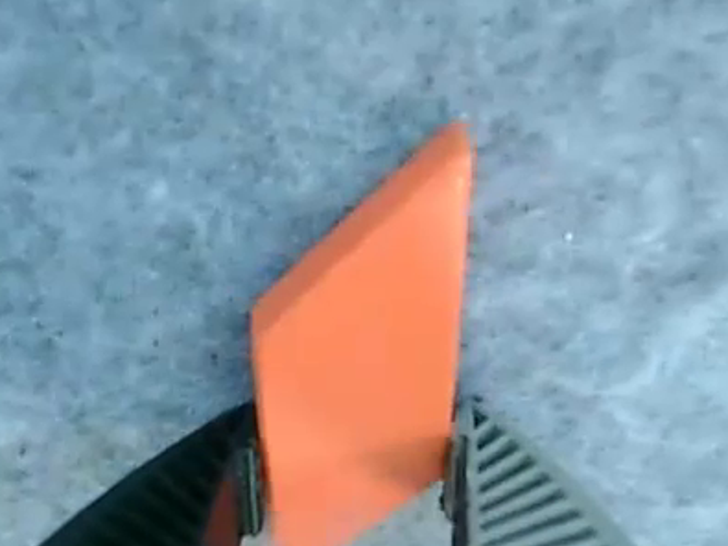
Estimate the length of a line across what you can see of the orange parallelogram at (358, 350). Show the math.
Physical size ≈ 2.8 cm
Edge pixels: (253, 343), (457, 358)
Apparent size = sqrt((457 - 253)^2 + (358 - 343)^2) = 205 px
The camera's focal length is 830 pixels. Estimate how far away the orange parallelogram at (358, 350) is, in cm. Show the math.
Distance from the camera = focal length * physical size / apparent size = 830 * 2.8 / 205 = 11.3 cm
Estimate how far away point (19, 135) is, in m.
0.101
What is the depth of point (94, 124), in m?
0.100
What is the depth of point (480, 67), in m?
0.094
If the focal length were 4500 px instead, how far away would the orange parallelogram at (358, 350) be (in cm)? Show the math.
Distance from the camera = focal length * physical size / apparent size = 4500 * 2.8 / 205 = 61.5 cm
